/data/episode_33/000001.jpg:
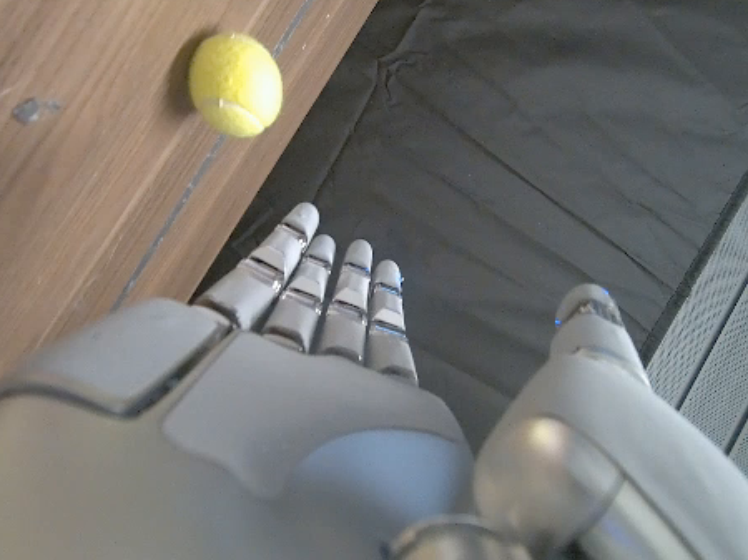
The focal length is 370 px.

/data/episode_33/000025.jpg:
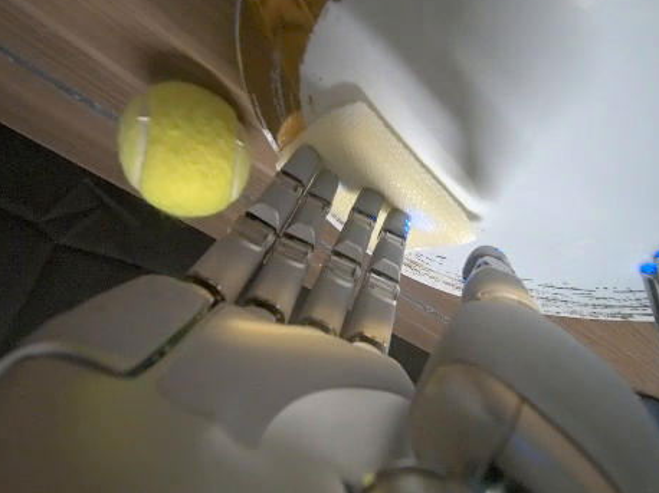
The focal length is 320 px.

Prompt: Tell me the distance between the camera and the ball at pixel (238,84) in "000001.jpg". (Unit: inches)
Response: 9.7 inches

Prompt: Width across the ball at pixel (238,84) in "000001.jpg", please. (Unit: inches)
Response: 2.4 inches

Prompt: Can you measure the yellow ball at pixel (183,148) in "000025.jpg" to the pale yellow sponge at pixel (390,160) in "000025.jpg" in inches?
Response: 3.5 inches

